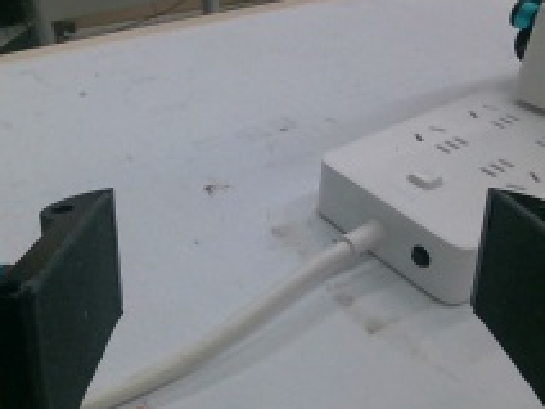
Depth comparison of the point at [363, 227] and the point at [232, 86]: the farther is the point at [232, 86].
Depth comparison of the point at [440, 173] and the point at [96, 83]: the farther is the point at [96, 83].
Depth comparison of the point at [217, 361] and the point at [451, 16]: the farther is the point at [451, 16].
